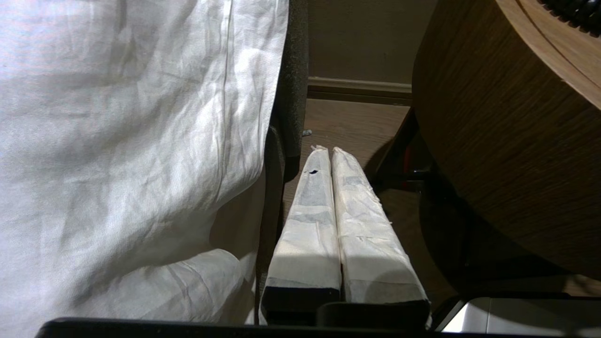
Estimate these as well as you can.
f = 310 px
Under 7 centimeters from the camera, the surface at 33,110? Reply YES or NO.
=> NO
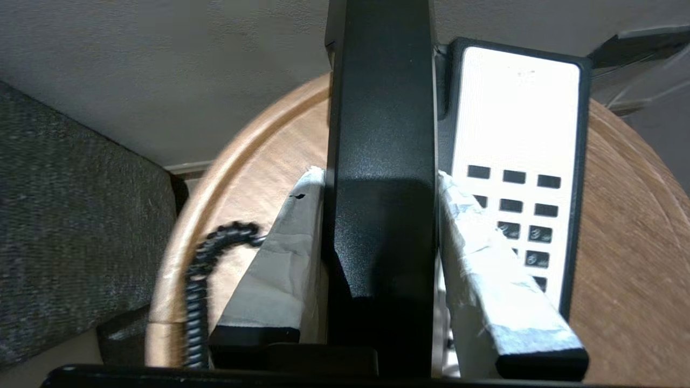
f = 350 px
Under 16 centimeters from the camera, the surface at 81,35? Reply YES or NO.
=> NO
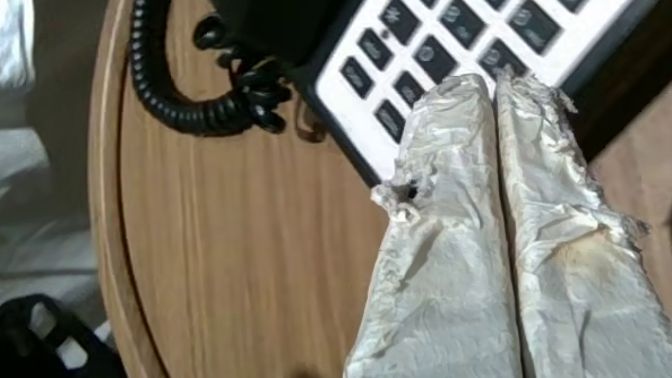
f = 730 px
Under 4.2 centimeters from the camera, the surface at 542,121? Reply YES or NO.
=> NO
